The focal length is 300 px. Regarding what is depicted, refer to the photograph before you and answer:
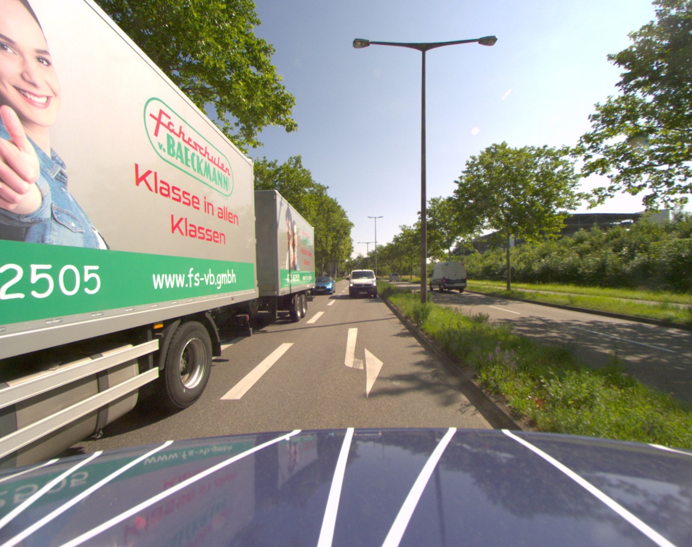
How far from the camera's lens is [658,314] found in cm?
1033

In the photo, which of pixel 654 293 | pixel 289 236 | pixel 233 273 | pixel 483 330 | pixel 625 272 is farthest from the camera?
pixel 625 272

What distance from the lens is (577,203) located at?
20765 millimetres

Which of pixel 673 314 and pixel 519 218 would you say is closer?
pixel 673 314

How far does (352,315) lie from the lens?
12208 millimetres

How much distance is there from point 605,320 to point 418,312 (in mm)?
8335

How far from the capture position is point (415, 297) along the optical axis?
547 inches

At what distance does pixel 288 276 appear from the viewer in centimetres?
854

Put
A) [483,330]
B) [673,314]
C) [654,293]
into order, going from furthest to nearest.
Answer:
[654,293] → [673,314] → [483,330]

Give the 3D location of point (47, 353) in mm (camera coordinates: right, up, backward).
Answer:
(-1965, -527, -2006)

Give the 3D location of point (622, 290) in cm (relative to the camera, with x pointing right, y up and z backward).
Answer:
(2174, -132, -2348)

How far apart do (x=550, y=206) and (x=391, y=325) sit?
20.1 meters

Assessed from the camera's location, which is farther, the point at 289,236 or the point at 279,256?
the point at 289,236

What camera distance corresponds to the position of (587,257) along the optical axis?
3174cm

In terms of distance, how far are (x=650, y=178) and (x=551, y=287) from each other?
1963 cm

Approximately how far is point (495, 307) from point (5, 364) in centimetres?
1644

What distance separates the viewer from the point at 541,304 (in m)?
15.6

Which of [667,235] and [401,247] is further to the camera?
[401,247]

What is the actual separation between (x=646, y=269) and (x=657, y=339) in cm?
2098

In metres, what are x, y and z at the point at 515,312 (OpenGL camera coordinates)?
(7.42, -1.73, -13.09)

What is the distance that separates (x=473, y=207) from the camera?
2274 centimetres

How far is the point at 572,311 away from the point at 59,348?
16437mm

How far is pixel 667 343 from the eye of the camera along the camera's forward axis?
24.6ft
